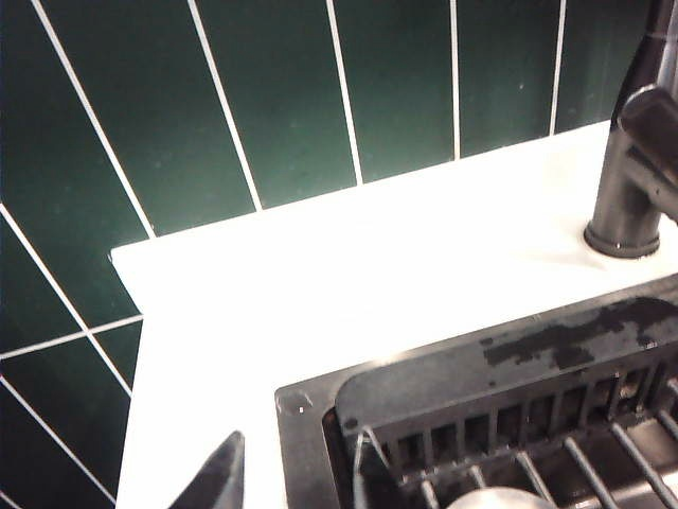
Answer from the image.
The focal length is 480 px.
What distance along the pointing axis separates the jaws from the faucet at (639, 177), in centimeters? Estimated 21 cm.
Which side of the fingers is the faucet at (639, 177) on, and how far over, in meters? I'd say 0.18 m to the right.
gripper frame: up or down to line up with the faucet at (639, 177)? The gripper should go down.
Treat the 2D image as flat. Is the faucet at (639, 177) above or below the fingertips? The faucet at (639, 177) appears above the fingertips in the 2D image.
